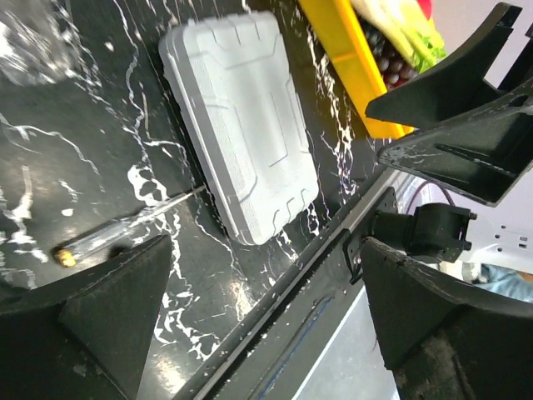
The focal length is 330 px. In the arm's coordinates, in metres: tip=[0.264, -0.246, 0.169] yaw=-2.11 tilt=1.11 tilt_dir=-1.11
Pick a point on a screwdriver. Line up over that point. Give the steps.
Screwdriver: at (121, 228)
Spot straight below the gripper: (120, 225)
Error right in the picture ≈ 0.001 m
Error up in the picture ≈ -0.003 m
Picture right, in the arm's axes = (cos(yaw), sin(yaw)) = (cos(-2.11), sin(-2.11)) = (-0.513, -0.858)
Picture up, in the arm's axes = (-sin(yaw), cos(yaw)) = (0.858, -0.513)
Move = error right × picture right + error up × picture up = 0.001 × (-0.513, -0.858) + (-0.003) × (0.858, -0.513) = (-0.003, 0.001) m
Target = tip + move = (0.264, -0.246) + (-0.003, 0.001) = (0.261, -0.245) m
Length of the move = √((-0.003)² + 0.001²) = 0.003 m
Lined up before moving (within 0.02 m)? 0.003 < 0.02, so yes
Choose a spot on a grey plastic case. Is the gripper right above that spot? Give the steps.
Grey plastic case: at (226, 66)
Spot straight below the gripper: (120, 225)
Error right in the picture ≈ 0.061 m
Error up in the picture ≈ 0.128 m
Picture right, in the arm's axes = (cos(yaw), sin(yaw)) = (cos(-2.11), sin(-2.11)) = (-0.513, -0.858)
Picture up, in the arm's axes = (-sin(yaw), cos(yaw)) = (0.858, -0.513)
Move = error right × picture right + error up × picture up = 0.061 × (-0.513, -0.858) + 0.128 × (0.858, -0.513) = (0.079, -0.118) m
Target = tip + move = (0.264, -0.246) + (0.079, -0.118) = (0.343, -0.364) m
Length of the move = √(0.079² + (-0.118)²) = 0.142 m
Lined up (within 0.02 m)? 0.142 ≥ 0.02, so no
